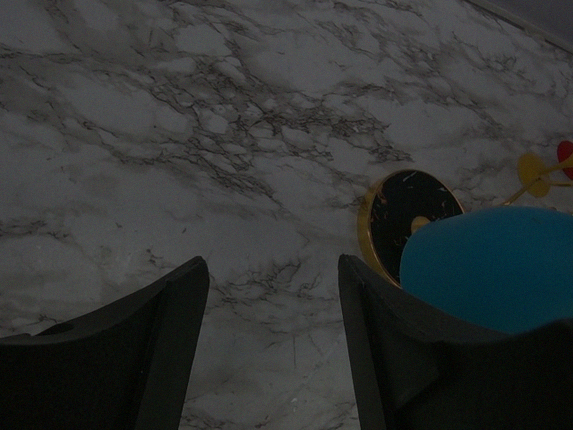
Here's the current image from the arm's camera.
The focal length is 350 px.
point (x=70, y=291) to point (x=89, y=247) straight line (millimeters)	38
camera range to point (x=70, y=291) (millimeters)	279
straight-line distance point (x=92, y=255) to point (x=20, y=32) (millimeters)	210
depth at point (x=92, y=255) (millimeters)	291
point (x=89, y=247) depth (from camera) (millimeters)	292
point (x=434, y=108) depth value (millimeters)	496
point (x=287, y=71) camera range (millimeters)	412
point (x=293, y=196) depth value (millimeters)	377
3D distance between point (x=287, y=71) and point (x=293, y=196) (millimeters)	153
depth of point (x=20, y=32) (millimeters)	308
